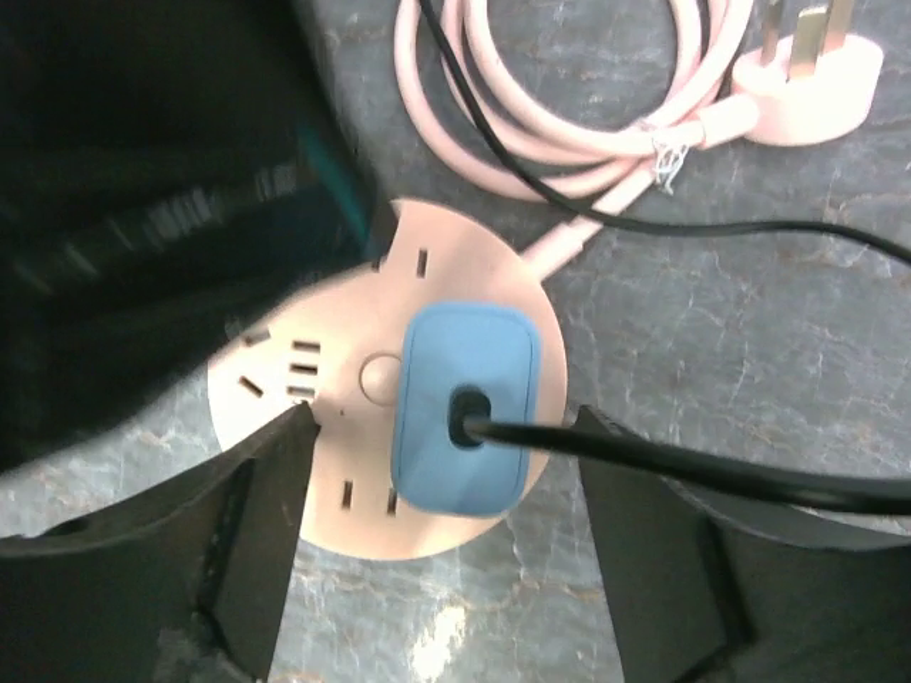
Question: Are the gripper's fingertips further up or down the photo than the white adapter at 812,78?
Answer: down

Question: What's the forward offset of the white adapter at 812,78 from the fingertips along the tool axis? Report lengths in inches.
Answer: 2.7 inches

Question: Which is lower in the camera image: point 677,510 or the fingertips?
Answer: point 677,510

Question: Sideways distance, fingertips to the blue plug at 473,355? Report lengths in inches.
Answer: right 0.2 inches

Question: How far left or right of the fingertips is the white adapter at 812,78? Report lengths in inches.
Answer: right 3.9 inches

